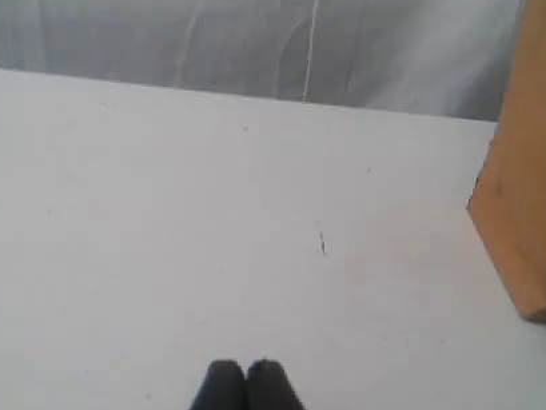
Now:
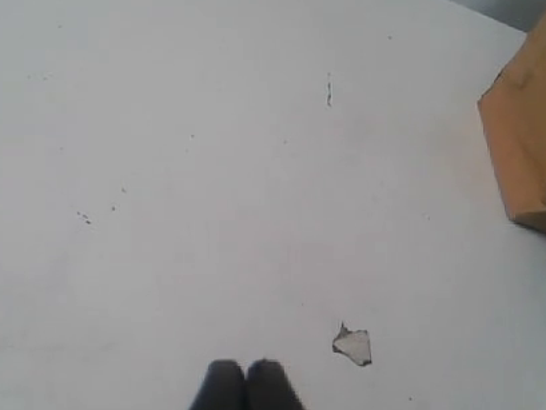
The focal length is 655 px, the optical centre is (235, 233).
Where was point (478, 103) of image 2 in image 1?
[467, 208]
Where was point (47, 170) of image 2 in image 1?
[80, 395]
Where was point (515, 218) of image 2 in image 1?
[528, 316]
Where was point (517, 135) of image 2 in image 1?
[505, 237]
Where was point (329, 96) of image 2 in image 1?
[322, 243]
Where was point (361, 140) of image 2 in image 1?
[361, 279]
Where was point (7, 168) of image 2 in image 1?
[45, 404]
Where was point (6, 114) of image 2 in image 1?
[36, 351]
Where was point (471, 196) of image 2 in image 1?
[479, 305]
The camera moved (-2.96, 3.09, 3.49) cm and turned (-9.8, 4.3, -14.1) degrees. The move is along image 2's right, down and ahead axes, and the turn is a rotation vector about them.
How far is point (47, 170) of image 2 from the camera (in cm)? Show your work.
Same point in image 1: (80, 395)
Lens distortion: small
Corrected for the turn = (80, 395) rotated by (9.8, -4.3, 14.1) degrees = (10, 235)
Parallax in y = 235 − 170 = 65 px
Pixels from centre = 235 − 233 = 2 px
Depth = (focal length × move down − pixels from centre × move ahead) ÷ parallax = (655 × 3.09 − 2 × 3.49) ÷ 65 = (2023.95 − 6.98) ÷ 65 = 2016.97 ÷ 65 = 31.0 cm
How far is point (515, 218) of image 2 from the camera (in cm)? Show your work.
Same point in image 1: (528, 316)
Lens distortion: small
Corrected for the turn = (528, 316) rotated by (9.8, -4.3, 14.1) degrees = (453, 264)
Parallax in x = 453 − 515 = -62 px
Pixels from centre = 453 − 235 = 218 px
Depth = (focal length × move right − pixels from centre × move ahead) ÷ parallax = (655 × (-2.96) − 218 × 3.49) ÷ (-62) = (-1938.8 − 760.82) ÷ (-62) = -2699.62 ÷ (-62) = 43.5 cm
